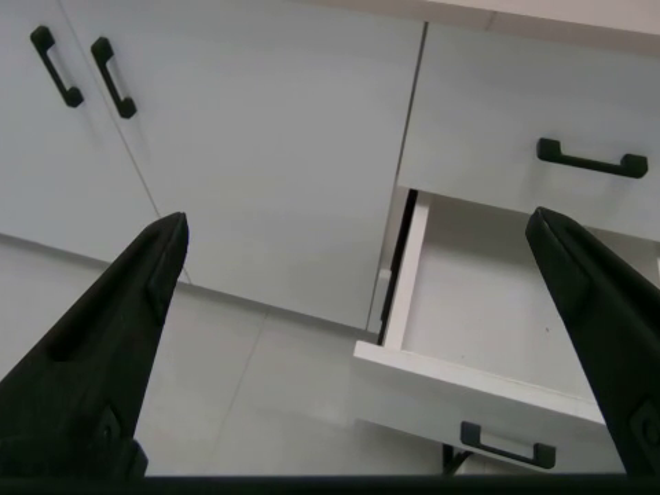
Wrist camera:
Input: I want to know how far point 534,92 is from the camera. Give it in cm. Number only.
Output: 40.0
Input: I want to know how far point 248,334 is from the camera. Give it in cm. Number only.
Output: 99.8
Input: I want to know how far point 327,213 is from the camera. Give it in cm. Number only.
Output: 62.0
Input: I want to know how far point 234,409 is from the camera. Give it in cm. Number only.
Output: 90.3
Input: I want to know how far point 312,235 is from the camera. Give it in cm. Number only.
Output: 67.2
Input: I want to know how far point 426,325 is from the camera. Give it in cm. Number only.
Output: 63.9
